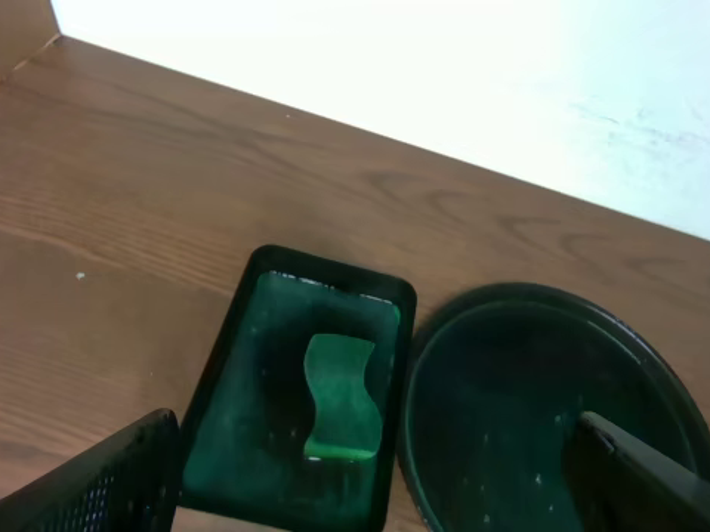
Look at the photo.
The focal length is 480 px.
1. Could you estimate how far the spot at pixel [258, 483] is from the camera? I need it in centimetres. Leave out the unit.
42.4
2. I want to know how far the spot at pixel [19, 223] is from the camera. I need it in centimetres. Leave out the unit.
53.5
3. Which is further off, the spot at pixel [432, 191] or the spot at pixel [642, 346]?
spot at pixel [432, 191]
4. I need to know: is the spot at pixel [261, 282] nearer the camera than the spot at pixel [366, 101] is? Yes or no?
Yes.
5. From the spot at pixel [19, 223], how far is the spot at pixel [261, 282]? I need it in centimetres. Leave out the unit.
26.9
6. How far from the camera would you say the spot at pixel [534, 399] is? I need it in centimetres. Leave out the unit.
51.7
